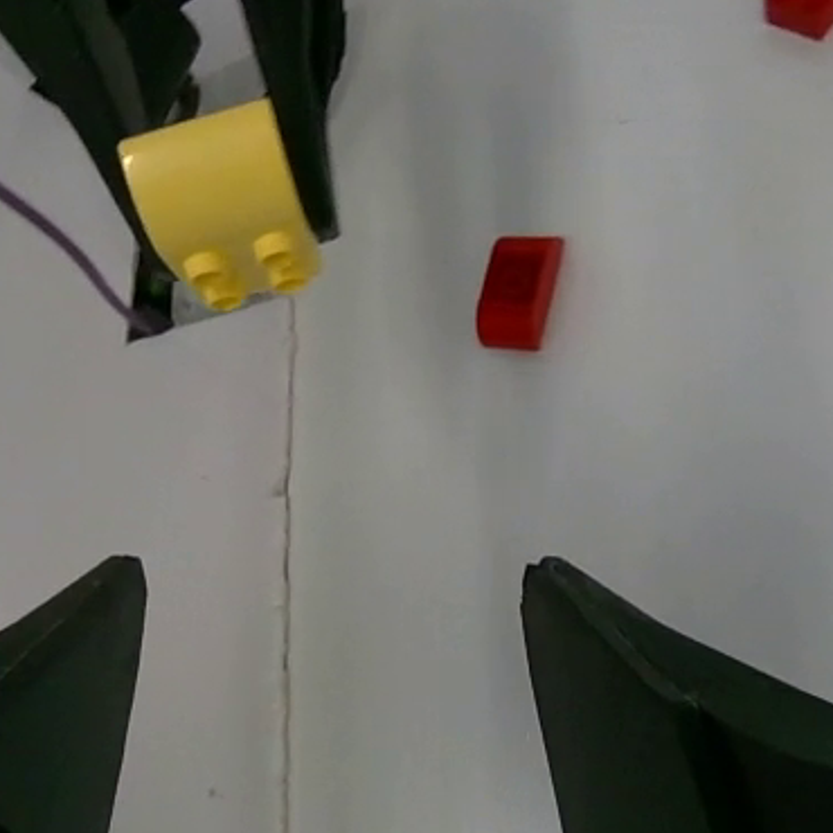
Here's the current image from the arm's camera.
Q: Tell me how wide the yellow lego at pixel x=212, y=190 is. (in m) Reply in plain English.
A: The width across the yellow lego at pixel x=212, y=190 works out to 0.031 m.
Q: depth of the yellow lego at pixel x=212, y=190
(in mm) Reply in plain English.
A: The depth of the yellow lego at pixel x=212, y=190 is 179 mm.
